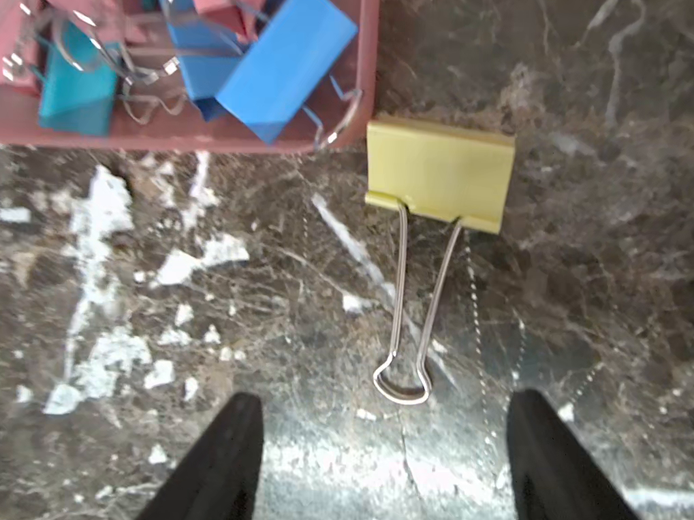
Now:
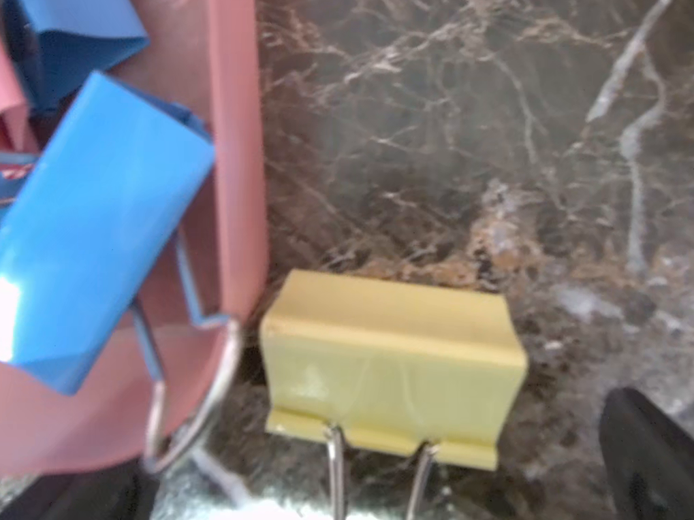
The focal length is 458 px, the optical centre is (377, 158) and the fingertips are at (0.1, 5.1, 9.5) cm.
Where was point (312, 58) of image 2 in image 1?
out of view
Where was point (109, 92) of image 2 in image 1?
out of view
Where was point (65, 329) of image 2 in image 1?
[272, 109]
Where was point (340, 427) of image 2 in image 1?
[408, 202]
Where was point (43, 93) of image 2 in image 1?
out of view
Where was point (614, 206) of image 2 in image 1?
[599, 85]
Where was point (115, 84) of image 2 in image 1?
out of view
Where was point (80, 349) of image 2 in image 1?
[278, 119]
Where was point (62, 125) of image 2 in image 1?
[284, 4]
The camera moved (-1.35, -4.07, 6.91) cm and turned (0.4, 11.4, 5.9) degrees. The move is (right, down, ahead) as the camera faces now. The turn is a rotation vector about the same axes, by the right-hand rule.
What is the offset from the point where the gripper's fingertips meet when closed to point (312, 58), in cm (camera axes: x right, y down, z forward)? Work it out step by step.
Match in image 1: out of view, so can't triangulate
Depth by eye ≈ 11.5 cm
Right of the camera ≈ -1.6 cm
Down from the camera ≈ -2.3 cm
From the fingertips = (right, down, depth) − fingertips = (-1.6, -2.3, 11.5) − (0.1, 5.1, 9.5) = (-1.7, -7.4, 2.0) cm
Between the fingers? no
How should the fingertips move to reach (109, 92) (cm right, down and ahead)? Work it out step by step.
Match in image 1: out of view, so can't triangulate
Depth by eye ≈ 8.0 cm
Right of the camera = (x − centre x) × depth / focal length = (109 − 377) × 8.0 / 458 = -4.7 cm
Down from the camera = (y − centre y) × depth / focal length = (92 − 158) × 8.0 / 458 = -1.2 cm
From the fingertips = (right, down, depth) − fingertips = (-4.7, -1.2, 8.0) − (0.1, 5.1, 9.5) = (-4.8, -6.3, -1.5) cm
Between the fingers? no
